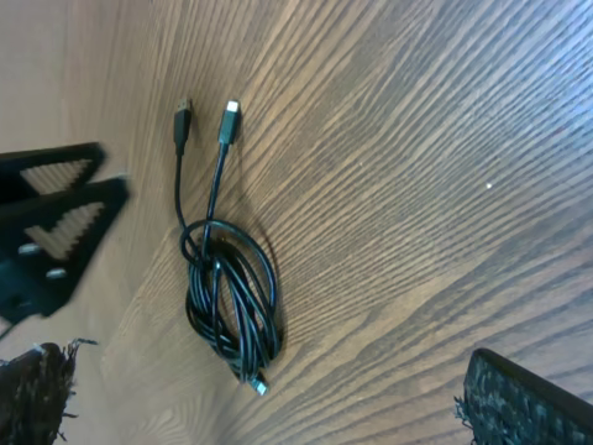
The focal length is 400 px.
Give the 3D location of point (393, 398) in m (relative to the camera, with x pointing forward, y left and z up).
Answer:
(0.222, -0.053, -0.096)

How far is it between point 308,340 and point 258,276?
2.36 inches

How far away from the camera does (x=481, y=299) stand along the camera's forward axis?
17.4 cm

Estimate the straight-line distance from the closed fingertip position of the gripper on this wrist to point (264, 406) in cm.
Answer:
26.7

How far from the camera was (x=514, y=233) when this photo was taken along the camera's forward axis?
6.22 inches

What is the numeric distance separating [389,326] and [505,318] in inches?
2.41

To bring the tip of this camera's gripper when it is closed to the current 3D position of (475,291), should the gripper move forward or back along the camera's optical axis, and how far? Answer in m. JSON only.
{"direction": "forward", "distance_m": 0.080}

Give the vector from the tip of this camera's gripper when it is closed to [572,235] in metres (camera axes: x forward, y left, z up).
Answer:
(0.049, -0.102, 0.030)

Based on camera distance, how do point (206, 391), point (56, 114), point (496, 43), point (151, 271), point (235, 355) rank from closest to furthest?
point (496, 43) < point (235, 355) < point (206, 391) < point (151, 271) < point (56, 114)

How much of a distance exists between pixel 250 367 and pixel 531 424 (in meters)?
0.257

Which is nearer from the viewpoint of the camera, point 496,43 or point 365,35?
point 496,43

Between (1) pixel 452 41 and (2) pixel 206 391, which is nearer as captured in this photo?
(1) pixel 452 41

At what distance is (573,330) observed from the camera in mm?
150

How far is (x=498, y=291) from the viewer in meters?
0.167

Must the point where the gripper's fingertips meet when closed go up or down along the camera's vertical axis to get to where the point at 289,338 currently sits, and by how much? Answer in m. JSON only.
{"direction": "down", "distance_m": 0.048}

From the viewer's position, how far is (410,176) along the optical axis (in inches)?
7.34

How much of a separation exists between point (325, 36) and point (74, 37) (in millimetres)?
487

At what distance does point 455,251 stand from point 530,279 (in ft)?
0.100

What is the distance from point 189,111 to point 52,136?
1.810ft

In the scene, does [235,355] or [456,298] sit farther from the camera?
[235,355]

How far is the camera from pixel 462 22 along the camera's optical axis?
0.512 feet

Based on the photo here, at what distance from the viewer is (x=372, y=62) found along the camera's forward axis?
190mm

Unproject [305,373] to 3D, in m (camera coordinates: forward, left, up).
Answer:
(0.280, -0.006, -0.105)

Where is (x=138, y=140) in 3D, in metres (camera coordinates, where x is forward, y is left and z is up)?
(0.427, 0.172, 0.090)

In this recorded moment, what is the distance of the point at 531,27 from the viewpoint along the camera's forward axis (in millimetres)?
140

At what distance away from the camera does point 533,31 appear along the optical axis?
5.51 inches

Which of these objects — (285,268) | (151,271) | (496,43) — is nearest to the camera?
(496,43)
